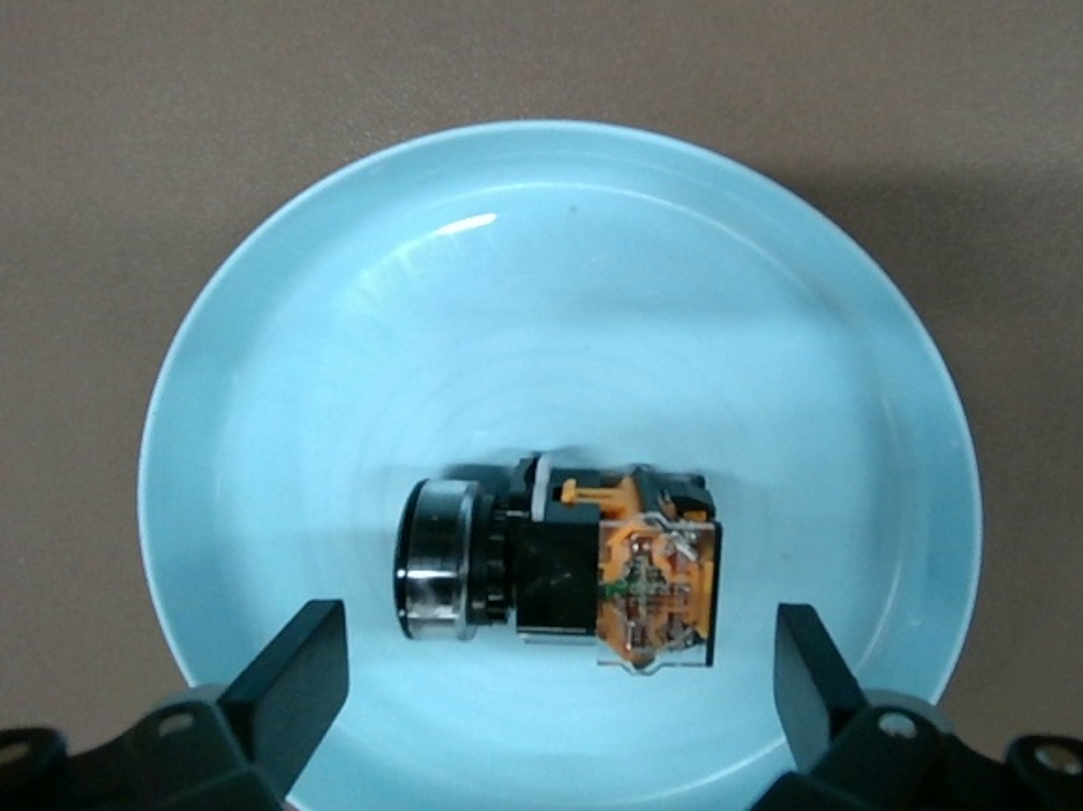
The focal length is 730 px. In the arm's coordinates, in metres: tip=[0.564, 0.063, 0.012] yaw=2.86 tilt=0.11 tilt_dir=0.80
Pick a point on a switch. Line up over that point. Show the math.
Switch: pixel (564, 573)
Where the gripper would land: (561, 643)
Gap right in the picture ≈ 0.003 m
Gap up in the picture ≈ 0.023 m
Picture right, in the arm's axes = (cos(yaw), sin(yaw)) = (cos(2.86), sin(2.86)) = (-0.961, 0.278)
Picture up, in the arm's axes = (-sin(yaw), cos(yaw)) = (-0.278, -0.961)
Move = gap right * picture right + gap up * picture up = 0.003 * (-0.961, 0.278) + 0.023 * (-0.278, -0.961) = (-0.009, -0.021) m
New position = tip + move = (0.564, 0.063) + (-0.009, -0.021) = (0.555, 0.042) m
Distance to move = sqrt((-0.009)^2 + (-0.021)^2) = 0.023 m
Lined up to begin with (within 0.02 m)? 0.023 >= 0.02, so no
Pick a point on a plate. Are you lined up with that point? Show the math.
Plate: pixel (564, 269)
Where the gripper would land: (561, 643)
Gap right in the picture ≈ 0.002 m
Gap up in the picture ≈ 0.083 m
Picture right, in the arm's axes = (cos(yaw), sin(yaw)) = (cos(2.86), sin(2.86)) = (-0.961, 0.278)
Picture up, in the arm's axes = (-sin(yaw), cos(yaw)) = (-0.278, -0.961)
Move = gap right * picture right + gap up * picture up = 0.002 * (-0.961, 0.278) + 0.083 * (-0.278, -0.961) = (-0.025, -0.079) m
New position = tip + move = (0.564, 0.063) + (-0.025, -0.079) = (0.539, -0.016) m
Distance to move = sqrt((-0.025)^2 + (-0.079)^2) = 0.083 m
Lined up (within 0.02 m)? 0.083 >= 0.02, so no
